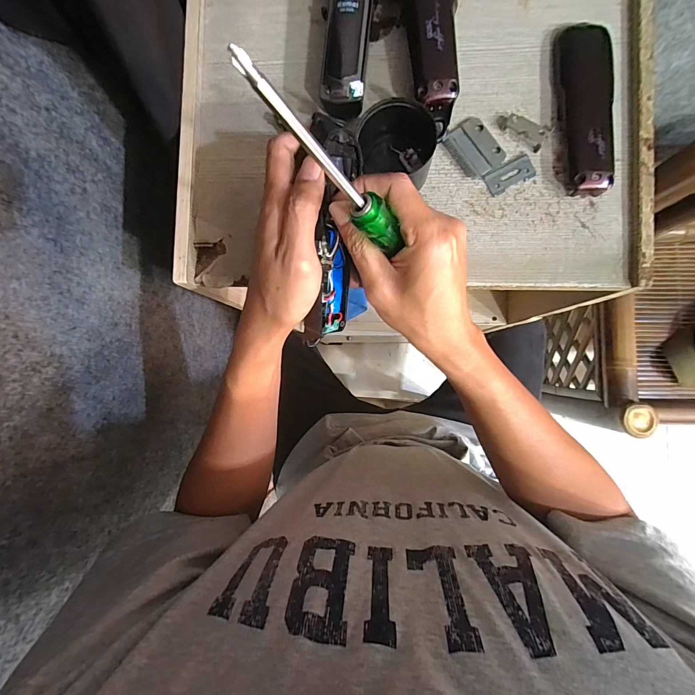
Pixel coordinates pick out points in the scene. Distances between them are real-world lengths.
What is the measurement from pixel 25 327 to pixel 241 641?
11.65 inches

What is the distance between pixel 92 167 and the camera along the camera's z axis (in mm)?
366

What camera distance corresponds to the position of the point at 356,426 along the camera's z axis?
59.0 cm

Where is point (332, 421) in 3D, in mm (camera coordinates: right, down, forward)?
(-25, 125, 601)

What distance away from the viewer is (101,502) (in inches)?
14.91

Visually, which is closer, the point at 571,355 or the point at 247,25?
the point at 247,25

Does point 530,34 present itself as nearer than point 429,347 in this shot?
No

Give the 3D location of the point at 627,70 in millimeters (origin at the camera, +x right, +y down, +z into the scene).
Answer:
(230, -227, 292)

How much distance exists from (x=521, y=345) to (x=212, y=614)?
24.50 inches

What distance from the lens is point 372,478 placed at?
38.5cm

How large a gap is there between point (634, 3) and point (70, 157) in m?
0.513

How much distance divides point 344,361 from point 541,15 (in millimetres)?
954

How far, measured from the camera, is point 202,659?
0.653ft

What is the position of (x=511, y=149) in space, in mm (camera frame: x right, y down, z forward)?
(140, -169, 303)

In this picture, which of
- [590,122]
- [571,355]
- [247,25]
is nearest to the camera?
[590,122]

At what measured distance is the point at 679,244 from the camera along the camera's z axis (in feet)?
2.673

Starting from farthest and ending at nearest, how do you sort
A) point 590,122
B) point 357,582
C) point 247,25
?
point 247,25
point 590,122
point 357,582

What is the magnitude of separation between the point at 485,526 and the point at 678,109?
2.205 feet

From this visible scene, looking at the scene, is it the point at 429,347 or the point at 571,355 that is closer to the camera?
the point at 429,347

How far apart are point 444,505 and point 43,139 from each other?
1.579 ft

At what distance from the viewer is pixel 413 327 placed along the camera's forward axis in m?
0.260

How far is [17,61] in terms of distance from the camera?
291 mm

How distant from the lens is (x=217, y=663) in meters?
0.195
